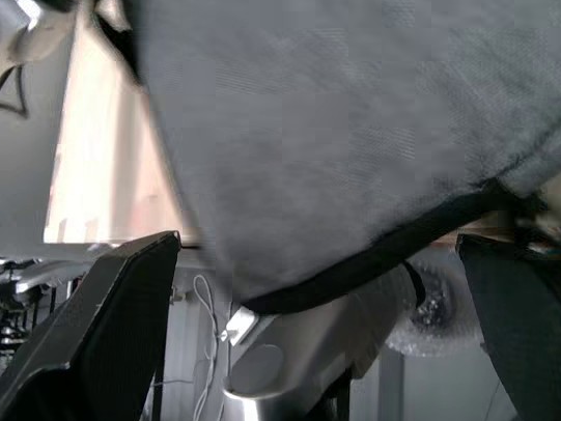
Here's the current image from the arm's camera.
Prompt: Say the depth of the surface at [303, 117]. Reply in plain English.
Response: It's 4.3 inches away.

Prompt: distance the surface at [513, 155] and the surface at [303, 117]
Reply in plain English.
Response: Roughly 2.0 inches in a straight line.

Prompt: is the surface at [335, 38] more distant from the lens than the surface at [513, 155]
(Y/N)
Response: Y

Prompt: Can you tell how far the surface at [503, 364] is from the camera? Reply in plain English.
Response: 3.3 inches from the camera.

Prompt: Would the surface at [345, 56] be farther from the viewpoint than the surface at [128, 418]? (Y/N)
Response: Y

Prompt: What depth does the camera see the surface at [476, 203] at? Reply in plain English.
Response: 3.4 inches, roughly.

